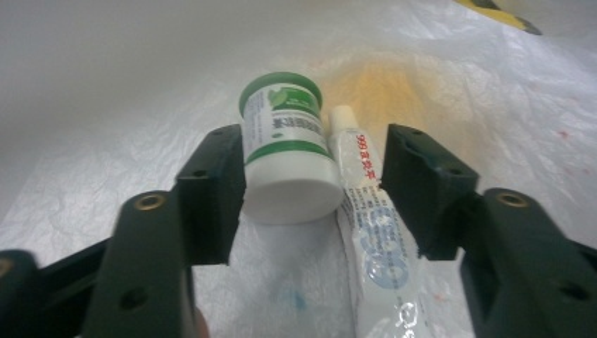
Check whether the distance from the camera to the point at (149, 121) exceeds 31 centimetres.
A: Yes B: No
-> B: No
how far away is the white tube near (362, 211) from the camera in this shot
A: 6.4 centimetres B: 12.5 centimetres
-> B: 12.5 centimetres
The point at (352, 169) and the point at (61, 37): how much farther off is the second one?
A: 1.1 centimetres B: 4.9 centimetres C: 2.9 centimetres D: 1.8 centimetres
-> C: 2.9 centimetres
Could you figure out which of the point at (558, 72) and the point at (168, 80) is farther away?
A: the point at (168, 80) B: the point at (558, 72)
-> B: the point at (558, 72)
Given 40 centimetres, is the point at (252, 64) nearer the camera than that?
A: Yes B: No
-> A: Yes
Give me the depth of the point at (152, 289).
A: 4.6 centimetres B: 7.7 centimetres
-> A: 4.6 centimetres
Calculate the distance from the point at (152, 289) to the white tube near (362, 211).
A: 35.0 centimetres B: 14.4 centimetres C: 9.2 centimetres D: 22.4 centimetres
-> C: 9.2 centimetres
